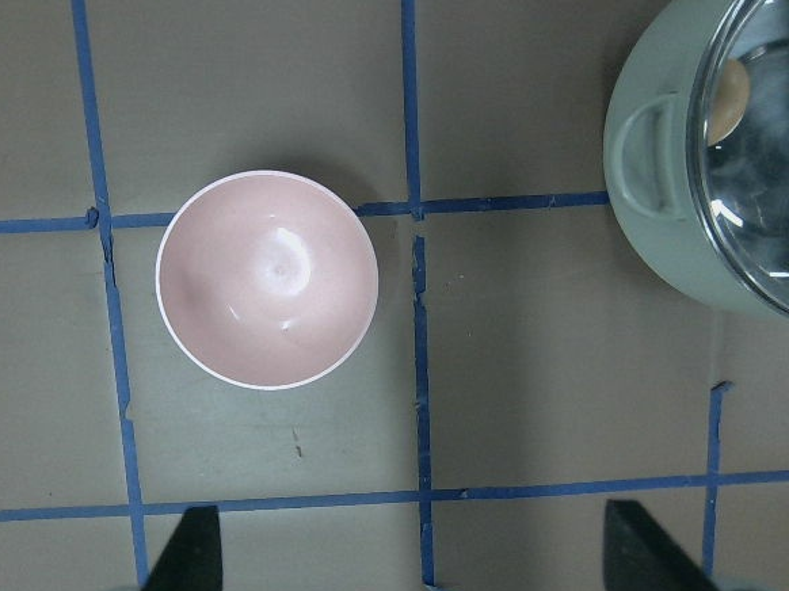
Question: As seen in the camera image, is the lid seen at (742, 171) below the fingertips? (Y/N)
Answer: N

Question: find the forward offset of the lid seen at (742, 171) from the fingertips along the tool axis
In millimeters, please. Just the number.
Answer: 290

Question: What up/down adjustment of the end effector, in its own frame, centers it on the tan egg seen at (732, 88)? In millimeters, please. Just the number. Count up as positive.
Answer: 162

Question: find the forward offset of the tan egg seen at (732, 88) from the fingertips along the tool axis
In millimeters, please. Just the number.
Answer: 251

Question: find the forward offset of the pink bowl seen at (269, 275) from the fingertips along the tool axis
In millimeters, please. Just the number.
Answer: 326

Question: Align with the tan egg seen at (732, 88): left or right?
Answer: right

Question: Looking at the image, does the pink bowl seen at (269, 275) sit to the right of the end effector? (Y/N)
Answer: N

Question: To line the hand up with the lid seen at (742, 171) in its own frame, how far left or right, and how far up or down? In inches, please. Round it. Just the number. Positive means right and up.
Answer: [10, 4]

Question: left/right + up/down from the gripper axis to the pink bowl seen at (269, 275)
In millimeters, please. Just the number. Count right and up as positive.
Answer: [-82, 38]

